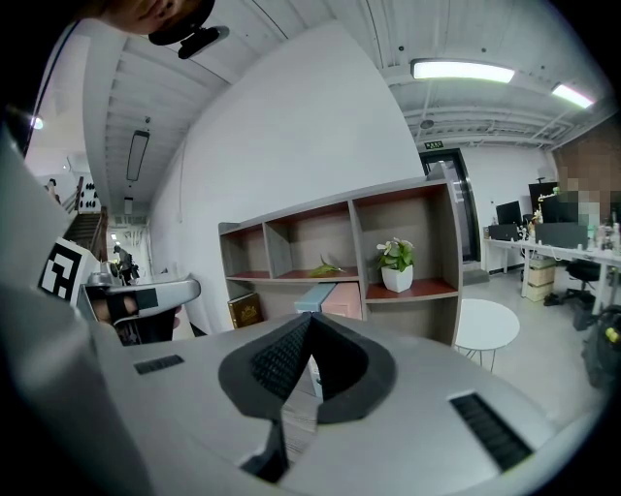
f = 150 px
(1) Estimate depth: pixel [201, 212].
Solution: That's 1.006 metres.
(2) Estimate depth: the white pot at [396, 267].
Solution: That's 0.363 metres.
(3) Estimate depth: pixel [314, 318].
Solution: That's 0.098 metres.
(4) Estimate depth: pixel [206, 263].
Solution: That's 1.008 metres.
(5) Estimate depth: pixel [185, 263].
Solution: That's 1.248 metres.
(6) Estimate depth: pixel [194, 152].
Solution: That's 1.109 metres.
